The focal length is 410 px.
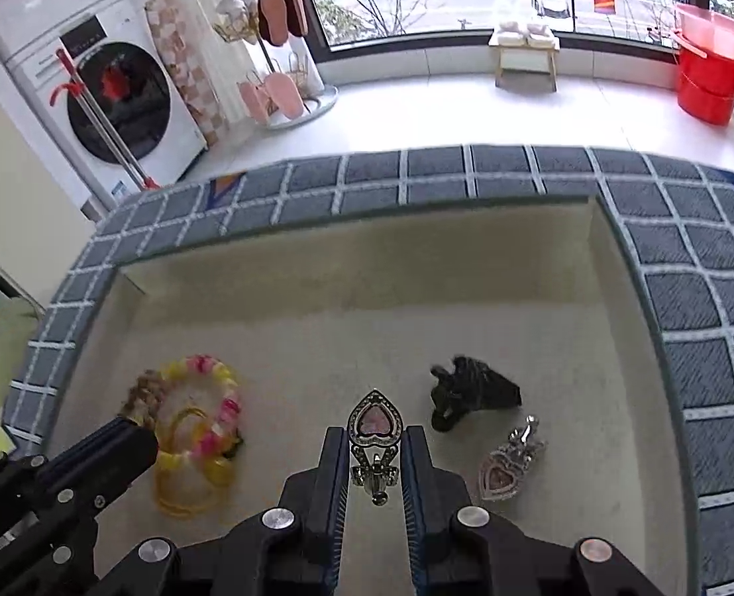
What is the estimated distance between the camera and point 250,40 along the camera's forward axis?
140.5 centimetres

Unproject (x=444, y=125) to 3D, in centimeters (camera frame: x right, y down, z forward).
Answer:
(26.7, -60.8, 132.0)

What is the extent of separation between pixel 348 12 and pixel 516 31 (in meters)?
0.744

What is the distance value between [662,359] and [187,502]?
204 mm

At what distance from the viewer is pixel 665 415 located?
0.109 metres

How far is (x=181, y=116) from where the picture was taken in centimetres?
148.5

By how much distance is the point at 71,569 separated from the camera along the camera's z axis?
0.240 ft

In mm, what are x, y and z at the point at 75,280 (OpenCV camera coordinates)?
(-266, -23, 304)

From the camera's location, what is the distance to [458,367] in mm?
139

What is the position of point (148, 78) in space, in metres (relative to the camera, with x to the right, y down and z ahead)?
(-0.856, -0.892, 1.273)

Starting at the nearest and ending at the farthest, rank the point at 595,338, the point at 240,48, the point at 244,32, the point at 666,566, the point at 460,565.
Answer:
the point at 460,565 < the point at 666,566 < the point at 595,338 < the point at 244,32 < the point at 240,48

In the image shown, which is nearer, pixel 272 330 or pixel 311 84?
pixel 272 330

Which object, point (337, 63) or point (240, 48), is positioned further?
point (337, 63)

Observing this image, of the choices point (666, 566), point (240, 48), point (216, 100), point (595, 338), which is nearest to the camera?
point (666, 566)

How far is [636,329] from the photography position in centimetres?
13.5

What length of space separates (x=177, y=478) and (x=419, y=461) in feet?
0.408

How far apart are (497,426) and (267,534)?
0.108 metres

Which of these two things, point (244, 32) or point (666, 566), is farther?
point (244, 32)

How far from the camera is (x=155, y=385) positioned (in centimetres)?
18.8

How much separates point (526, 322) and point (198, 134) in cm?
181.1

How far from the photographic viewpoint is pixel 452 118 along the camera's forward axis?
52.92 inches

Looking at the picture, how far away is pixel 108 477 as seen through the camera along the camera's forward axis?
116 millimetres

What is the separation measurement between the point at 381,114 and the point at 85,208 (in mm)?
1134
